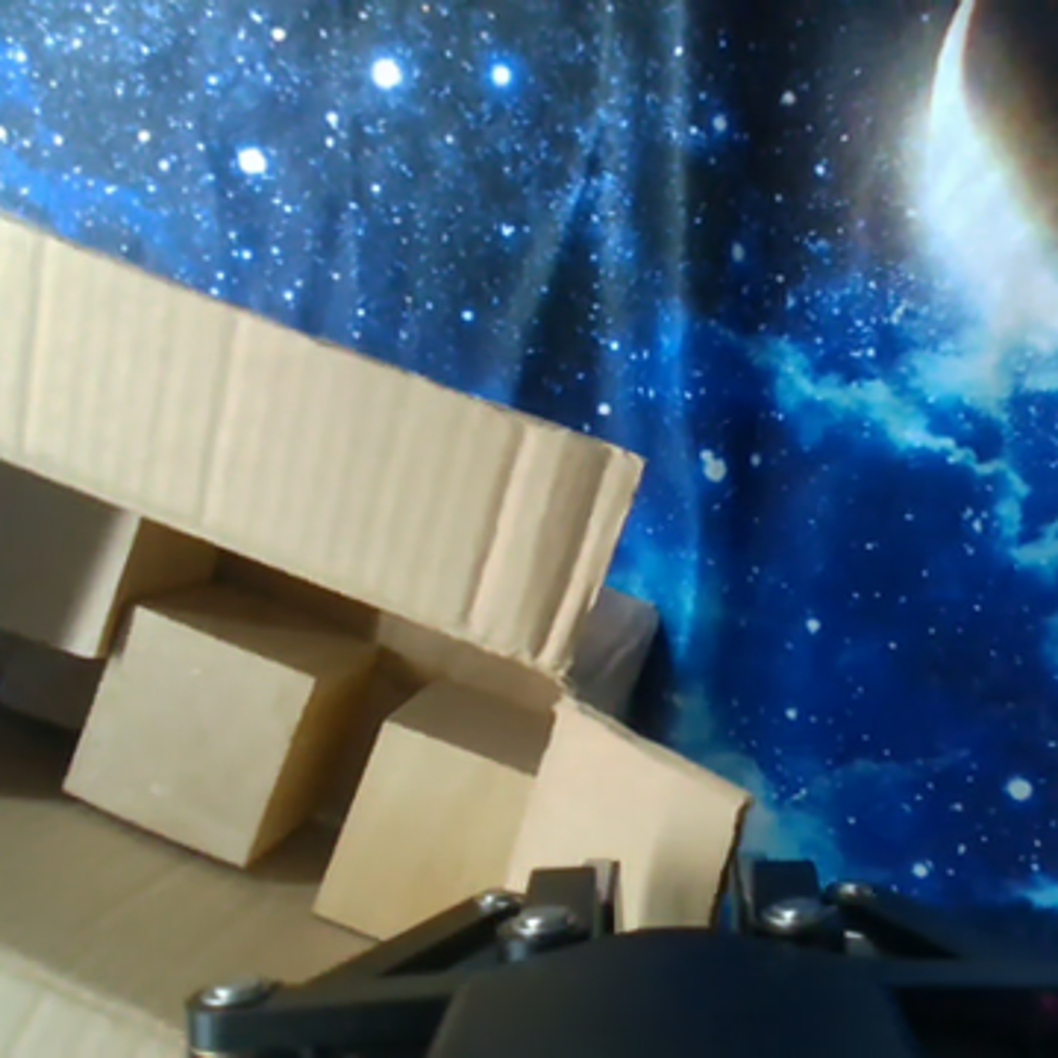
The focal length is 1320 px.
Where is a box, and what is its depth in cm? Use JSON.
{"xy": [236, 677], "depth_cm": 37.6}
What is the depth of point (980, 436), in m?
0.418
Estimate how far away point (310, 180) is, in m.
0.433
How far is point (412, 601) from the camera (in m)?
0.289
